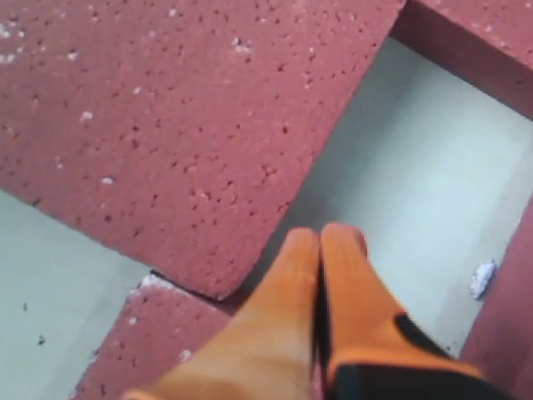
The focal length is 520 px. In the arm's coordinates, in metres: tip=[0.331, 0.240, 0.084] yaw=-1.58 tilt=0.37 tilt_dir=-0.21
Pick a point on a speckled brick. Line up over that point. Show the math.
Speckled brick: pixel (184, 44)
Where the gripper would land: (301, 206)
Gap right in the image ≈ -0.042 m
Gap up in the image ≈ 0.058 m
Image right, in the arm's axes = (cos(yaw), sin(yaw)) = (cos(-1.58), sin(-1.58)) = (-0.009, -1.000)
Image up, in the arm's axes = (-sin(yaw), cos(yaw)) = (1.000, -0.009)
Move = gap right × image right + gap up × image up = -0.042 × (-0.009, -1.000) + 0.058 × (1.000, -0.009) = (0.058, 0.041) m
Goal = tip + move = (0.331, 0.240) + (0.058, 0.041) = (0.389, 0.281) m
Length of the move = √(0.058² + 0.041²) = 0.071 m
Lined up already (within 0.02 m)? 0.071 ≥ 0.02, so no
